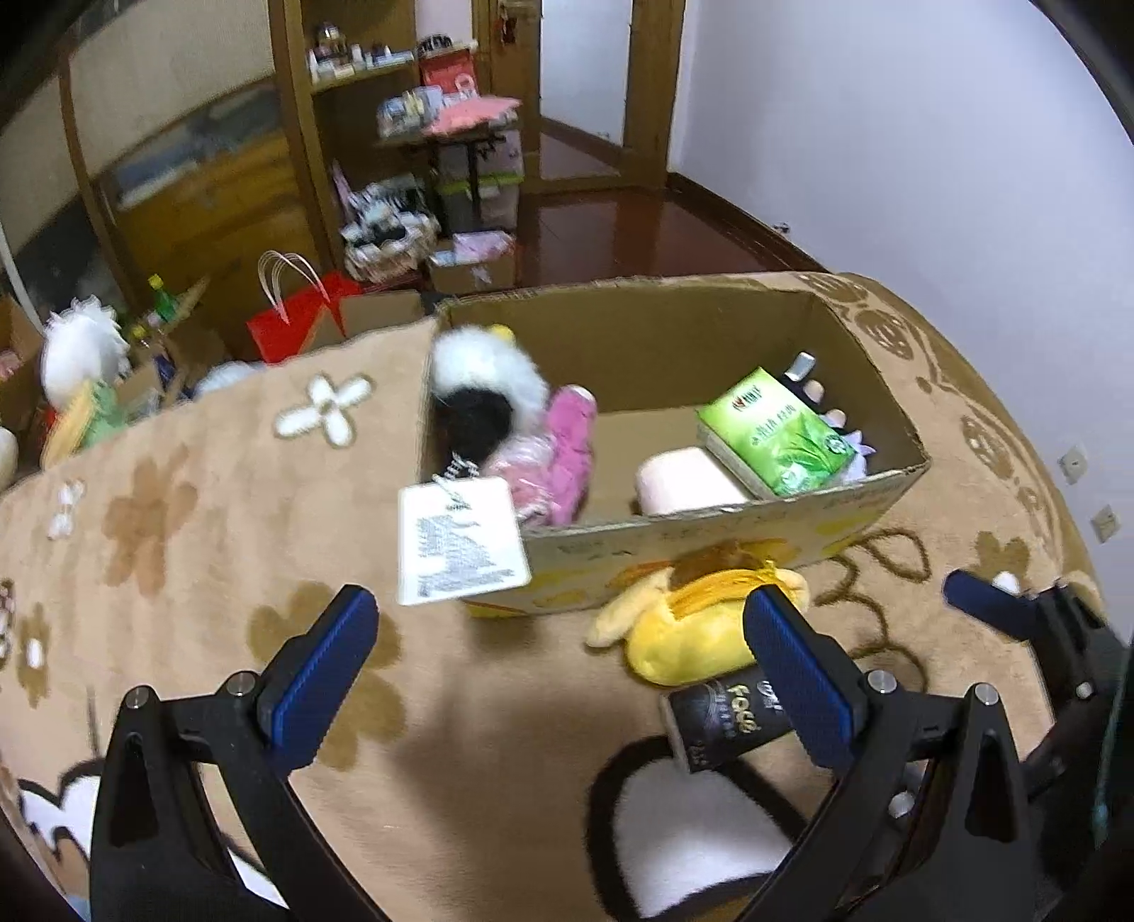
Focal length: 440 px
Which has the larger distance to the camera, the green tissue pack or the red bag? Answer: red bag
Which has more distance from the camera: the cardboard box or the pink roll? Answer: pink roll
Which is the more faraway one, the hanging paper tag or the yellow plush @ (x=688, y=618)? Answer: yellow plush
Ranking the black-and-white plush @ (x=490, y=391) and the tan flowered blanket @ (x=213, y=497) by distance from the camera, which comes out farther? Answer: tan flowered blanket
